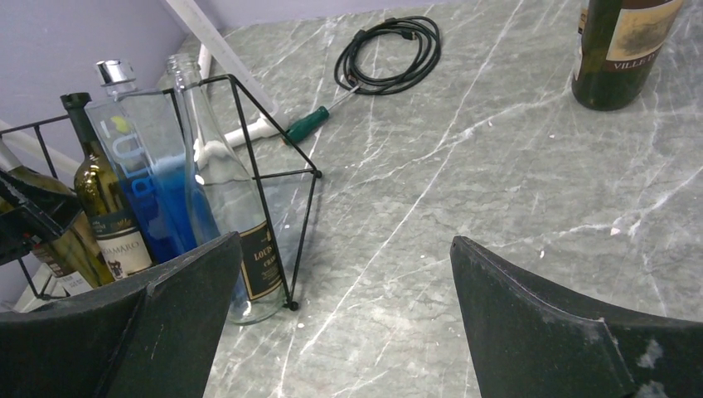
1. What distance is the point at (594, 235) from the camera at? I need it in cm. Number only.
37.4
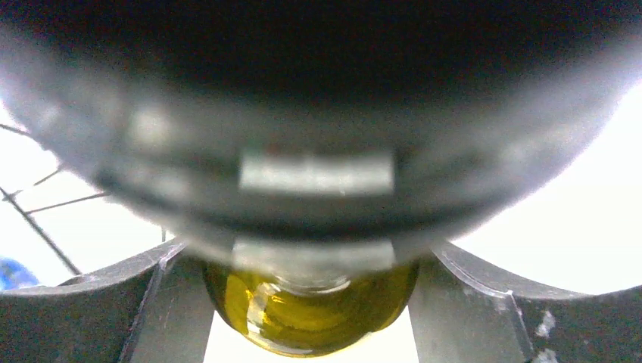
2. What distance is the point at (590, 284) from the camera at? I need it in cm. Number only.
23.0
